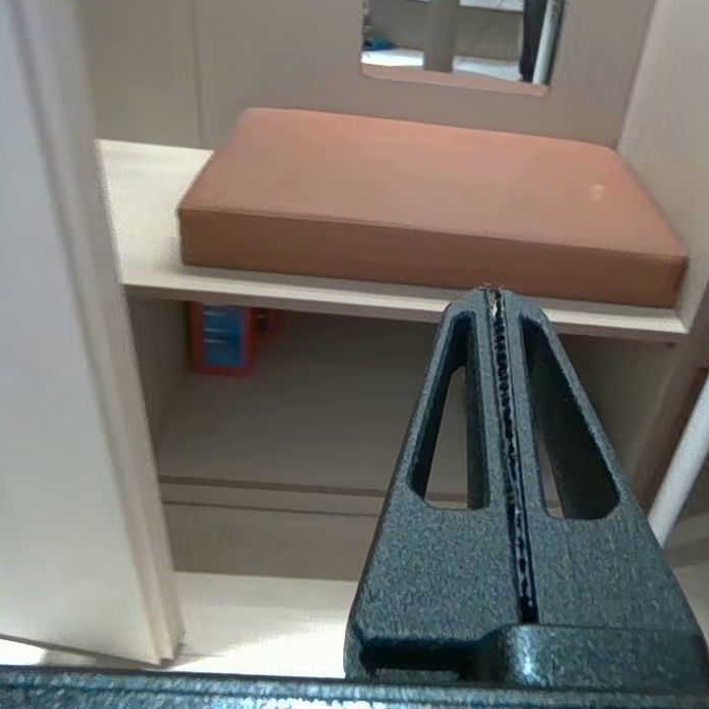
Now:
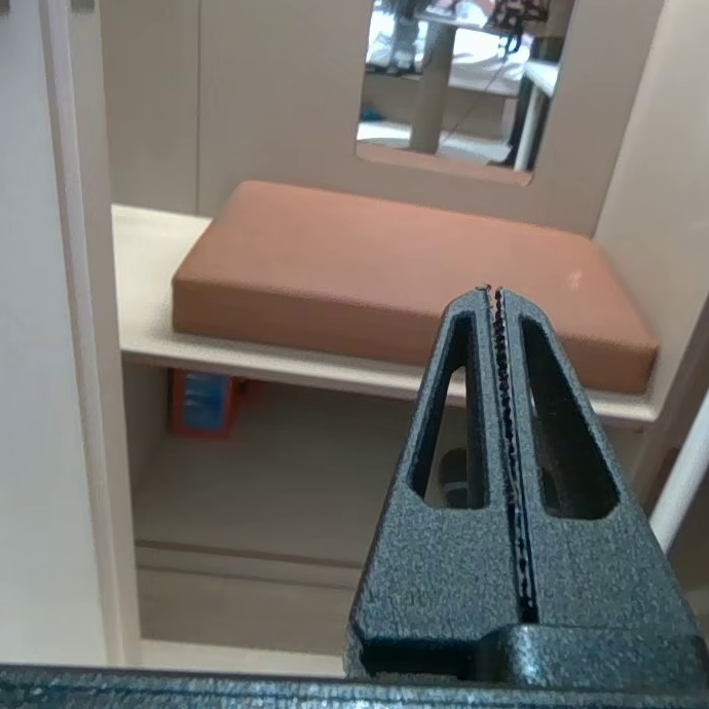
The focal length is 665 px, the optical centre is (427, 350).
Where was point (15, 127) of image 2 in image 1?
out of view
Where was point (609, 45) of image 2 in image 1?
out of view
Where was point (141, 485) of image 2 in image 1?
[166, 424]
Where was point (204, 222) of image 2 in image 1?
[207, 153]
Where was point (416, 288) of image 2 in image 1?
[431, 206]
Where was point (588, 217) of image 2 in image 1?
[610, 126]
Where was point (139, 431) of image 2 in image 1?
[159, 370]
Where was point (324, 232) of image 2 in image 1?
[332, 155]
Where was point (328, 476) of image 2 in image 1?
[352, 408]
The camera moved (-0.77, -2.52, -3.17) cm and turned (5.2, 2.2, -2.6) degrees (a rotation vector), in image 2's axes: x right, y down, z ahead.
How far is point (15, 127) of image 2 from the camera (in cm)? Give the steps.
Same point in image 1: out of view, so can't triangulate
Depth by eye ≈ 48.0 cm
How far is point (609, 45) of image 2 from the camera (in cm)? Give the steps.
Same point in image 1: out of view, so can't triangulate
Depth by eye ≈ 114.9 cm
